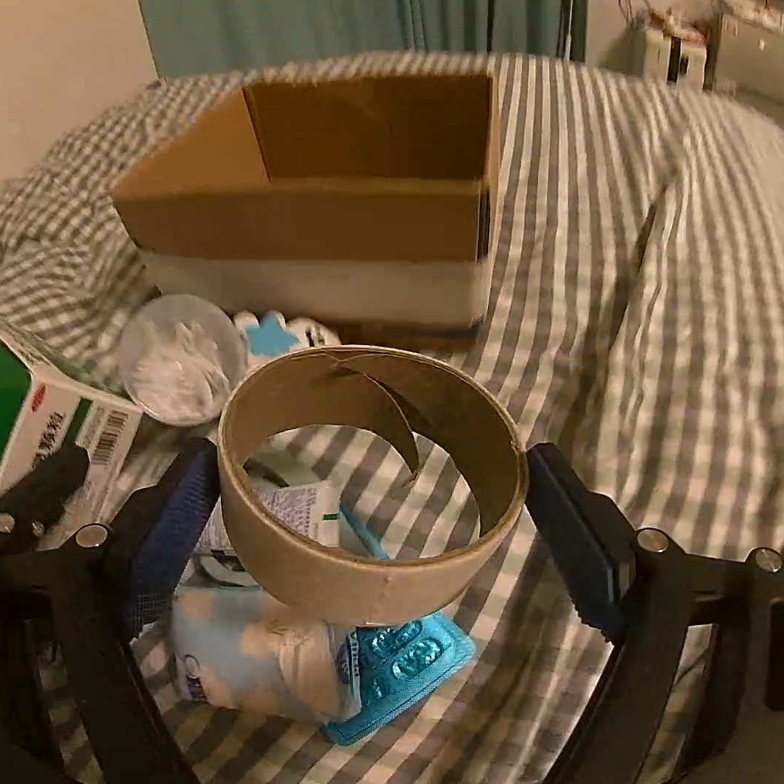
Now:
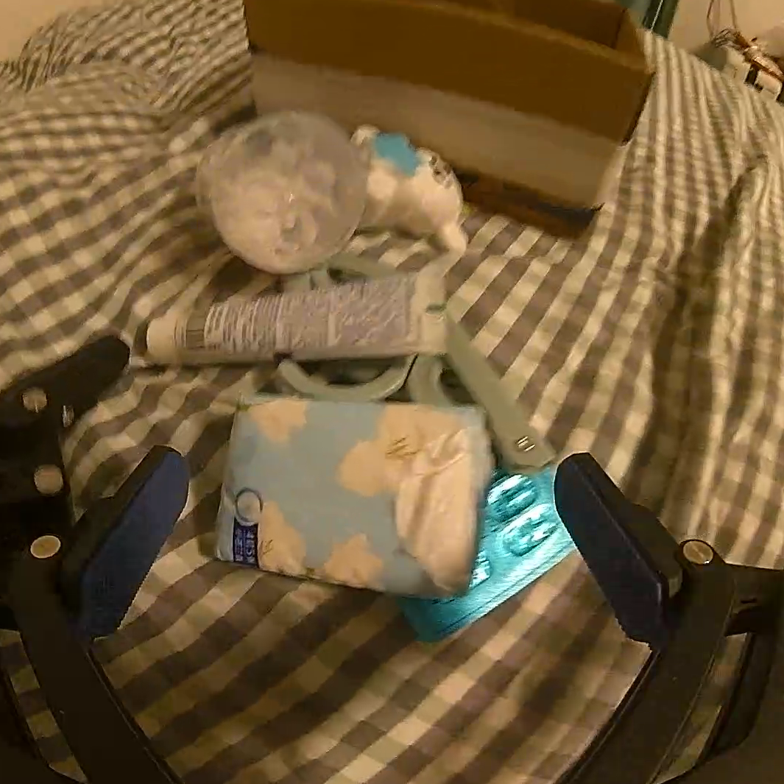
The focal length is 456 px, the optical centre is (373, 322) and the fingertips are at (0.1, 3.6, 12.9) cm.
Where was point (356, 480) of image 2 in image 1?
[252, 648]
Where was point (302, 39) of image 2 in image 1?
[172, 238]
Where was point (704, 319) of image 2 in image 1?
[598, 414]
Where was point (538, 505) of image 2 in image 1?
[424, 634]
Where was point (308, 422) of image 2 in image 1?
[215, 609]
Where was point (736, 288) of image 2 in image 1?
[642, 359]
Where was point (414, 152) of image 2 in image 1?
[289, 329]
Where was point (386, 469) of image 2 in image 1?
[269, 640]
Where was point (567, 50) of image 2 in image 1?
[408, 196]
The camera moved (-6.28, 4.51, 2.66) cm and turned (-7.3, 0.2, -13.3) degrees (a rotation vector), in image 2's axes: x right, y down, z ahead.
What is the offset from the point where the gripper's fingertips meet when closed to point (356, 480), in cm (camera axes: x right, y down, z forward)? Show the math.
Match in image 1: (252, 648)
Lens distortion: too large to triangulate
Depth ~ 11.3 cm
Right of the camera ~ -0.4 cm
Down from the camera ~ 4.1 cm
From the fingertips = (right, down, depth) - fingertips = (-0.4, 4.1, 11.3) - (0.1, 3.6, 12.9) = (-0.5, 0.5, -1.6) cm
Between the fingers? yes
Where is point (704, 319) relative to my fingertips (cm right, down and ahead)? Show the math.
Match in image 1: (598, 414)
Lens distortion: too large to triangulate
Depth ~ 18.1 cm
Right of the camera ~ 16.4 cm
Down from the camera ~ -0.2 cm
From the fingertips = (right, down, depth) - fingertips = (16.4, -0.2, 18.1) - (0.1, 3.6, 12.9) = (16.3, -3.8, 5.2) cm
Between the fingers? no
